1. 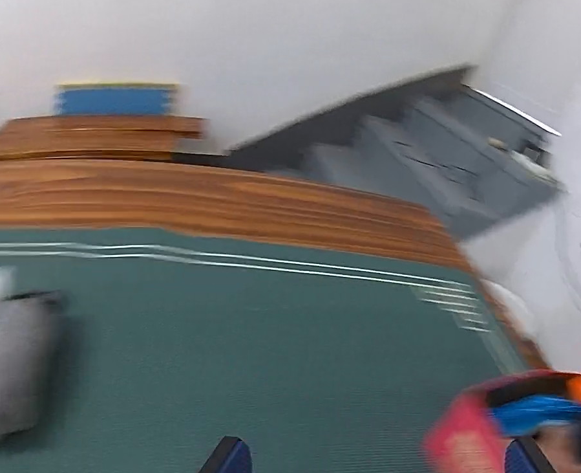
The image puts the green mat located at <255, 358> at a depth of 0.295 m.
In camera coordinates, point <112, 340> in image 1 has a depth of 0.277 m.
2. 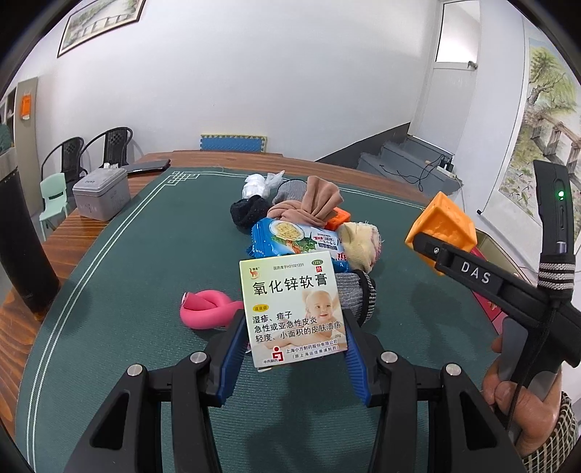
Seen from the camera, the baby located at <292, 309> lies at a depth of 0.097 m.
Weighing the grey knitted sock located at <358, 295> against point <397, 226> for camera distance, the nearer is the grey knitted sock located at <358, 295>.
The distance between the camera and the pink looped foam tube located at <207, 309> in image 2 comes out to 0.181 m.
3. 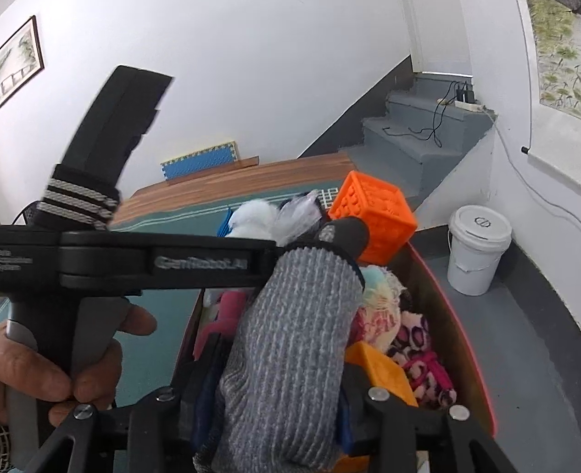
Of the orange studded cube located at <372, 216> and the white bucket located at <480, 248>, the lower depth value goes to the orange studded cube.
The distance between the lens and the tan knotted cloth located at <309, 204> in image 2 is 0.237 m.
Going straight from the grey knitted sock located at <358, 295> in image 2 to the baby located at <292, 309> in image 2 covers 0.111 m.
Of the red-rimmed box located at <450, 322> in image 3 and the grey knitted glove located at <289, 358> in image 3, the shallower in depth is the grey knitted glove.
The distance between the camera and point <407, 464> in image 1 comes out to 0.236 m.
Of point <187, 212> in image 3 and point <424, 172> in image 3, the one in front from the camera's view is point <187, 212> in image 3.
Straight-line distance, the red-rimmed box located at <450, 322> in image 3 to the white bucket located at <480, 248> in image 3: 1.110 m.
